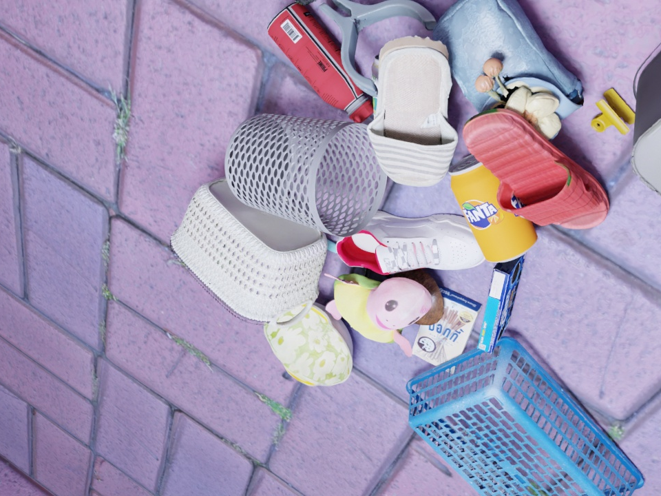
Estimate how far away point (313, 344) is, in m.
1.131
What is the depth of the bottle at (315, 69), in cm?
86.8
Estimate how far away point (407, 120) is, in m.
0.768
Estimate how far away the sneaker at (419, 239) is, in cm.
94.2
